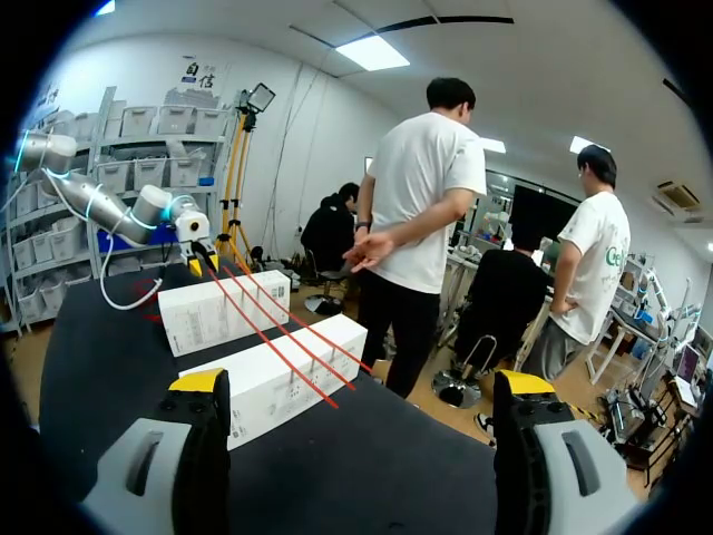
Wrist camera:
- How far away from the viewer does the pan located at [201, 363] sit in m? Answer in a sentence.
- I'd need a view that shows the pan, and this one doesn't.
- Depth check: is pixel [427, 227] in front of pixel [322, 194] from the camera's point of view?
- Yes
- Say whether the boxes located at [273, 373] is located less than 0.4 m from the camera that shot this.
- Yes
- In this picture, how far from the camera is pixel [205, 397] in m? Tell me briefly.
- Approximately 0.07 m.
